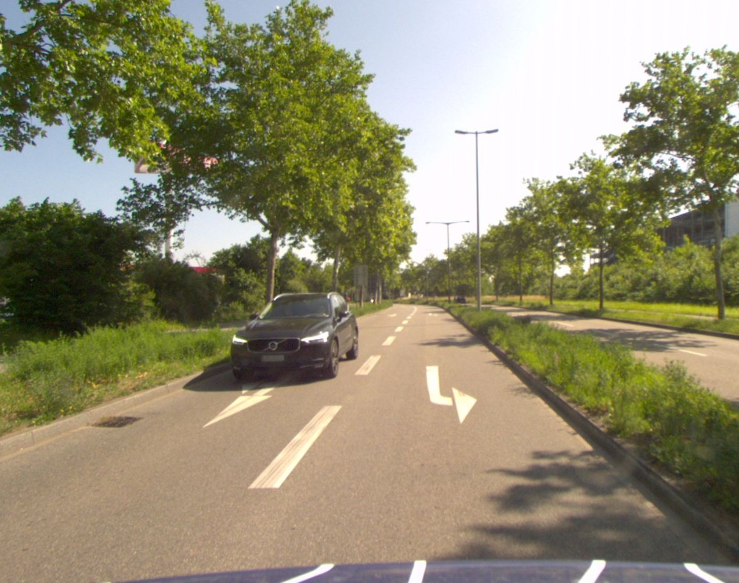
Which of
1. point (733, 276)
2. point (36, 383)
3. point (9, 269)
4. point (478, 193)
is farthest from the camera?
point (733, 276)

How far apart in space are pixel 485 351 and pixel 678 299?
37.6 meters

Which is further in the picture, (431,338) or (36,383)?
(431,338)

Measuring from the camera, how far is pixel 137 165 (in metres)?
8.75

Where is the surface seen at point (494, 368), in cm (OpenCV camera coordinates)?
(283, 171, 1142)

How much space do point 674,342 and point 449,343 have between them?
7374 mm

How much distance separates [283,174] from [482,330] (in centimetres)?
840

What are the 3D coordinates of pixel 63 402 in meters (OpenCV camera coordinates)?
(-3.72, 1.37, 6.92)

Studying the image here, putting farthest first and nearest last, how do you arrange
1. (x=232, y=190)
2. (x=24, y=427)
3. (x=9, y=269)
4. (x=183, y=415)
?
1. (x=9, y=269)
2. (x=232, y=190)
3. (x=183, y=415)
4. (x=24, y=427)

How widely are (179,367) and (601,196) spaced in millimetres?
29469

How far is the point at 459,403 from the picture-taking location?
7968 millimetres

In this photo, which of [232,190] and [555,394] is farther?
[232,190]

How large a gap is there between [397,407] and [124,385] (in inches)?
194

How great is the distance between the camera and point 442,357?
13562 millimetres

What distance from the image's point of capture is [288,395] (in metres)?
9.16

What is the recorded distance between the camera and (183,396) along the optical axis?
9.60 m

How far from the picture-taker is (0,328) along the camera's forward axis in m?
17.9

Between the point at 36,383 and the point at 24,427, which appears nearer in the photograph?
the point at 24,427

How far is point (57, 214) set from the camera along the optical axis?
21348 millimetres

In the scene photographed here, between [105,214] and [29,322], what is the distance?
15.4 ft

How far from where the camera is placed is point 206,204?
72.7ft

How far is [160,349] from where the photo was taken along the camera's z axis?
41.5ft

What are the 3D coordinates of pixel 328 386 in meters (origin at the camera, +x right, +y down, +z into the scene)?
(-0.68, 1.76, 9.83)
